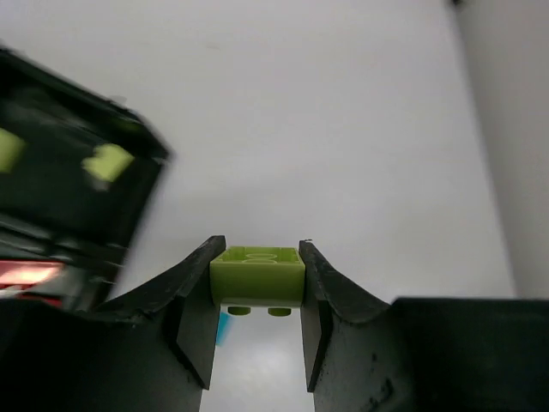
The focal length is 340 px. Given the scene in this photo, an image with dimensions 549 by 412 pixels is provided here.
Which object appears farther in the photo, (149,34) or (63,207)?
(149,34)

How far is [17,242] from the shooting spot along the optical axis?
0.231m

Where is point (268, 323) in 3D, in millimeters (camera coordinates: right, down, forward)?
(-7, 135, 398)

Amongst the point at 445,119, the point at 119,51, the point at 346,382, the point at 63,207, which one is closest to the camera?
the point at 346,382

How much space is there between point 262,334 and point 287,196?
0.170 m

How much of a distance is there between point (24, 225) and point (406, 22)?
0.643m

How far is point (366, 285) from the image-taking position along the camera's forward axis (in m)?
0.475

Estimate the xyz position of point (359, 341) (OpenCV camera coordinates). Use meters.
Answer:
(0.012, 0.018, 0.046)

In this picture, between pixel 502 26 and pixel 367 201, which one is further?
pixel 502 26

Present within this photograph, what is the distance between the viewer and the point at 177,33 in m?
0.388

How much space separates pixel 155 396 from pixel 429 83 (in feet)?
2.188

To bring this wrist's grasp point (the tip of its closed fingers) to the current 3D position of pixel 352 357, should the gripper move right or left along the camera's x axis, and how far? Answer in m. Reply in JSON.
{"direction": "right", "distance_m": 0.018}

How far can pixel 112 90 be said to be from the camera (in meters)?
0.347

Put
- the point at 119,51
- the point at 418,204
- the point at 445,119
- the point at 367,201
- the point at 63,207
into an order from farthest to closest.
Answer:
the point at 445,119, the point at 418,204, the point at 367,201, the point at 119,51, the point at 63,207

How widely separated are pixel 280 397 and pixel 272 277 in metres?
0.344

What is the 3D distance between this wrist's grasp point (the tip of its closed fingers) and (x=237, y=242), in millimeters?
246

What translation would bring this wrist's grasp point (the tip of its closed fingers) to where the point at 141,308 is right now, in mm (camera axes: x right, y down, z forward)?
(-22, 5, -78)

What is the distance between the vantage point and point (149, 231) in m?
0.347

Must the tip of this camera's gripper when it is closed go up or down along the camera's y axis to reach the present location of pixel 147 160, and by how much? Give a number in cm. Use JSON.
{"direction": "up", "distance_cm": 6.2}

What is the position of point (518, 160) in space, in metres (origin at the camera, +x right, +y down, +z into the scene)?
(0.475, -0.094, 0.649)

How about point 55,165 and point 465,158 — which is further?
point 465,158

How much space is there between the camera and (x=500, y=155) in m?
0.675

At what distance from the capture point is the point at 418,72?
0.591 m

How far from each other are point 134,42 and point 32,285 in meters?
0.264

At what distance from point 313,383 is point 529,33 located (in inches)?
30.16

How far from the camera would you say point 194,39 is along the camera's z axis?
1.303ft

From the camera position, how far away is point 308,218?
443 millimetres
